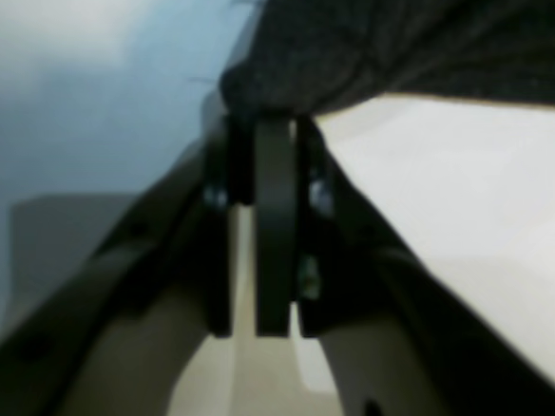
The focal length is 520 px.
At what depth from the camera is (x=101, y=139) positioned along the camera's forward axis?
0.426 feet

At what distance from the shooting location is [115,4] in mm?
125

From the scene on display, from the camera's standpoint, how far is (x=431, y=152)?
0.132 metres

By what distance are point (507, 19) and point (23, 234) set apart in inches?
5.11

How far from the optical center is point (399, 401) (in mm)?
69

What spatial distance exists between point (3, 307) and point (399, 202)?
11.0 cm

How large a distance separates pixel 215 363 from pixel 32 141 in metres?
0.075

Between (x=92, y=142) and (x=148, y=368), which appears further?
(x=92, y=142)

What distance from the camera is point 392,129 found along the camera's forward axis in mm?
133

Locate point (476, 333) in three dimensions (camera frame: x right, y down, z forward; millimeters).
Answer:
(24, 15, 65)

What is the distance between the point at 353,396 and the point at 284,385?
54mm

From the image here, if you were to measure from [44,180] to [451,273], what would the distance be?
10.9 cm

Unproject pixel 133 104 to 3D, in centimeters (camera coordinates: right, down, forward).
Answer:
(-3.6, -2.6, 12.8)

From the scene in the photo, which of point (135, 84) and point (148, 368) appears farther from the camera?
point (135, 84)

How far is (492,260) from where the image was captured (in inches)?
5.34

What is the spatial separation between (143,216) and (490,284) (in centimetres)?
9.4

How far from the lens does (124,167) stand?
13.0cm

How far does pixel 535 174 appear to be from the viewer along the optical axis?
132 mm

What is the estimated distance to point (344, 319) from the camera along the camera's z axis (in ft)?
0.280

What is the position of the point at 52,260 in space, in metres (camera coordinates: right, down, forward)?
(-0.060, 0.014, 0.136)
